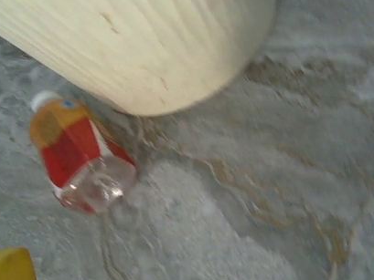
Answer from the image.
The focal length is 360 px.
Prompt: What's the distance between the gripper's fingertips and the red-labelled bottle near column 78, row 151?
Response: About 201 millimeters.

